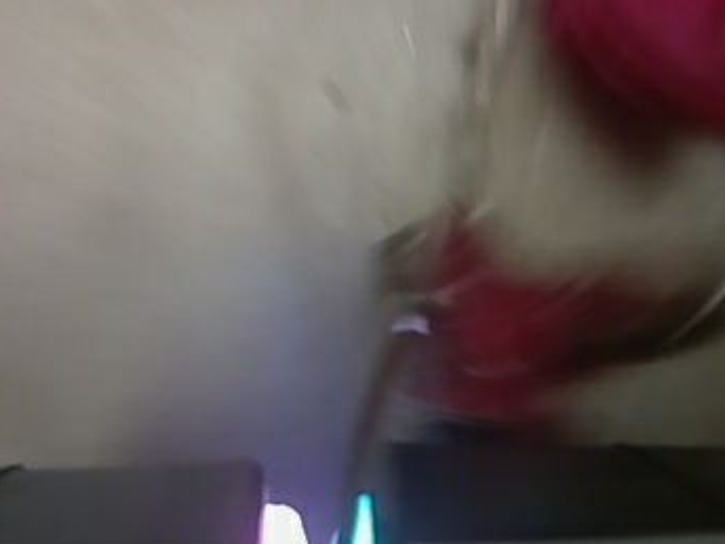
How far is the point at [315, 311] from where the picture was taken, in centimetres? Roughly 9.3 centimetres.
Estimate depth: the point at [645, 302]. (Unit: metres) Roughly 0.097 metres.
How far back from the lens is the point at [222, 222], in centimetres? Roughly 8.8 centimetres.
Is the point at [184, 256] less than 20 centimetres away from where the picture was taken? Yes.
